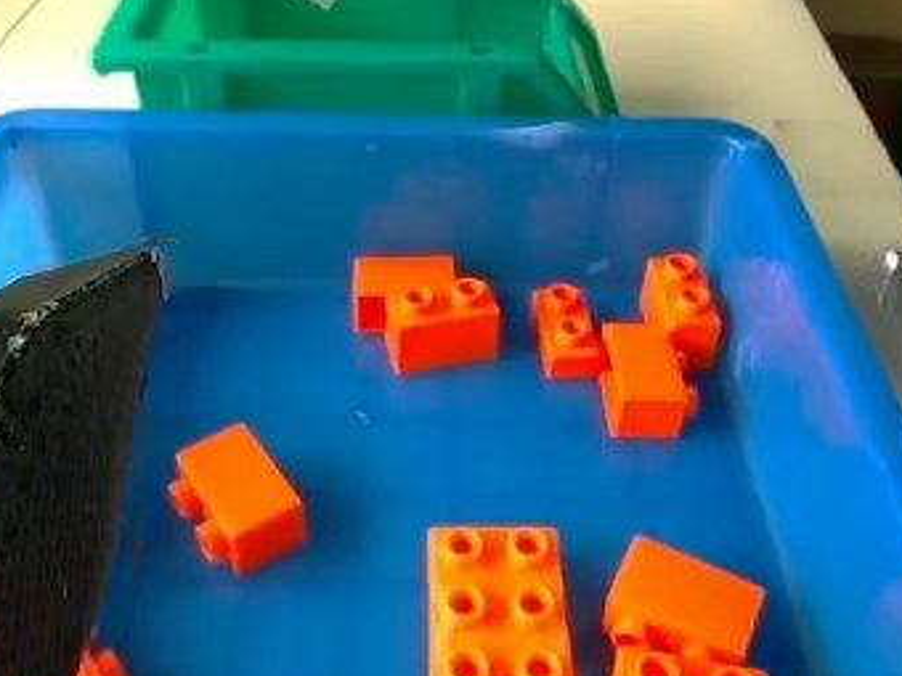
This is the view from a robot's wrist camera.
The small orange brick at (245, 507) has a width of 2.3 cm.
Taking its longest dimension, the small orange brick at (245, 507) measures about 3.4 cm.
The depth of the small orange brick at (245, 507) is 24.3 cm.
